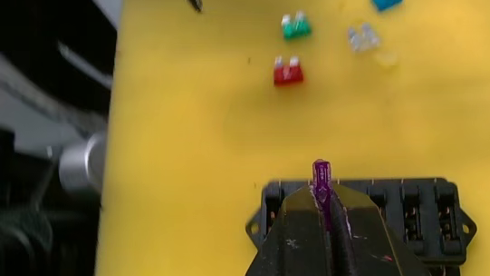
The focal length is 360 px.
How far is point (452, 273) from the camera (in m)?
0.16
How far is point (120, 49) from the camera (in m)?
0.24
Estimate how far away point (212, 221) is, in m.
0.19
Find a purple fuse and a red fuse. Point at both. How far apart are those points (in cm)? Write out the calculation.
Purple fuse: pixel (321, 167), depth ≈ 10.4 cm
Red fuse: pixel (286, 75), depth ≈ 21.1 cm
Gap in the image plane ≈ 5.5 cm
Depth gap = 21.1 - 10.4 = 10.7 cm
Distance = √(gap in the image plane² + depth gap²) = √(5.5² + 10.7²) = 12.0 cm
